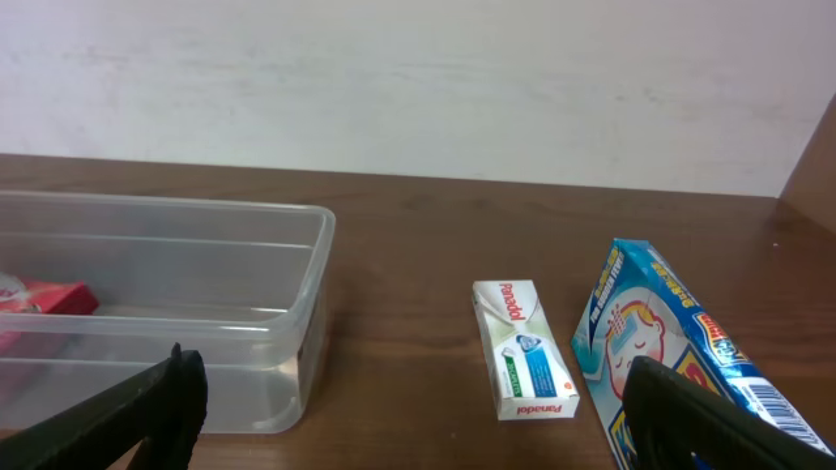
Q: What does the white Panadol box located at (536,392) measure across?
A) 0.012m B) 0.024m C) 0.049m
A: C
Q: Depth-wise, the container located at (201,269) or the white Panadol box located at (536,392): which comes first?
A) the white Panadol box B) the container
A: A
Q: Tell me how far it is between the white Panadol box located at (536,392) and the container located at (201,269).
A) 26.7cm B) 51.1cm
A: A
